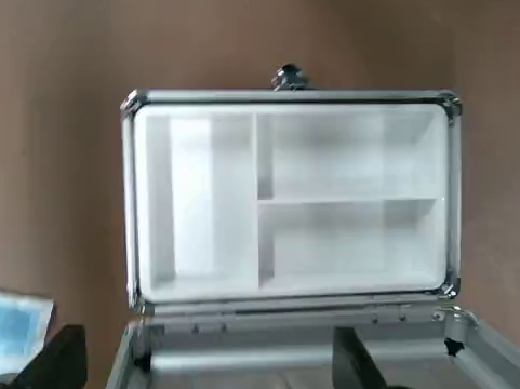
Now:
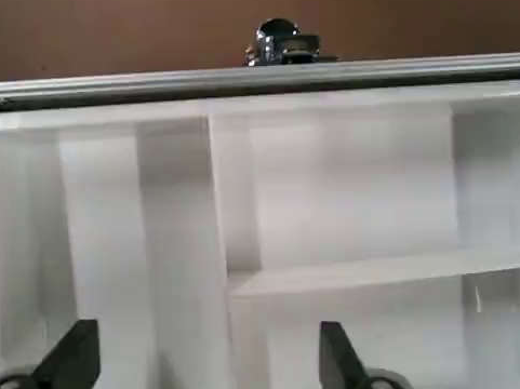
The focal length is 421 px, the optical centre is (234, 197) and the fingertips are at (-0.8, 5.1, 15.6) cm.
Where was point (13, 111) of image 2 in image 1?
[157, 105]
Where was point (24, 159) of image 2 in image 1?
[161, 130]
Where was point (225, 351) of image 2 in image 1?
[254, 236]
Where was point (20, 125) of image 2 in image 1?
[160, 113]
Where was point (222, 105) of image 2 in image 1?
[258, 108]
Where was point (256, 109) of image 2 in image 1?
[276, 112]
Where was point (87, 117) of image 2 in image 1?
[190, 109]
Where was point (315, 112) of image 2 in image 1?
[307, 115]
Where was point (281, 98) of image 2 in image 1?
[289, 106]
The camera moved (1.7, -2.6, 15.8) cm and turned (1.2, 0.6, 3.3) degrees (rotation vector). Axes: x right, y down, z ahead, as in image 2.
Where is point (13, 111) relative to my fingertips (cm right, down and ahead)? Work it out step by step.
Match in image 1: (157, 105)
Lens distortion: small
Without the rotation = (157, 105) rotated by (-1.2, -0.6, -3.3) degrees = (148, 119)
Shift in x = 148 - 13 = 135 px
Pixels from centre = 148 - 234 = -86 px
Depth = (focal length · move right - pixels from centre · move ahead) / shift = (421 · 1.7 - (-86) · 15.8) / 135 = (715.7 - (-1358.8)) / 135 = 2074.5 / 135 = 15.4 cm
Right of the camera = (x - centre x) · depth / focal length = (13 - 234) · 15.4 / 421 = -8.1 cm
Down from the camera = (y - centre y) · depth / focal length = (111 - 197) · 15.4 / 421 = -3.1 cm
From the fingertips = (right, down, depth) - fingertips = (-8.1, -3.1, 15.4) - (-0.8, 5.1, 15.6) = (-7.3, -8.2, -0.2) cm
If I closed now, would that point be between the fingertips? no
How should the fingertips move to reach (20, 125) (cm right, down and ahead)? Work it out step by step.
Match in image 1: (160, 113)
Lens distortion: small
Without the rotation = (160, 113) rotated by (-1.2, -0.6, -3.3) degrees = (151, 126)
Shift in x = 151 - 20 = 131 px
Pixels from centre = 151 - 234 = -83 px
Depth = (focal length · move right - pixels from centre · move ahead) / shift = (421 · 1.7 - (-83) · 15.8) / 131 = (715.7 - (-1311.4)) / 131 = 2027.1 / 131 = 15.5 cm
Right of the camera = (x - centre x) · depth / focal length = (20 - 234) · 15.5 / 421 = -7.9 cm
Down from the camera = (y - centre y) · depth / focal length = (125 - 197) · 15.5 / 421 = -2.7 cm
From the fingertips = (right, down, depth) - fingertips = (-7.9, -2.7, 15.5) - (-0.8, 5.1, 15.6) = (-7.1, -7.8, -0.1) cm
If I closed now, would that point be between the fingertips? no
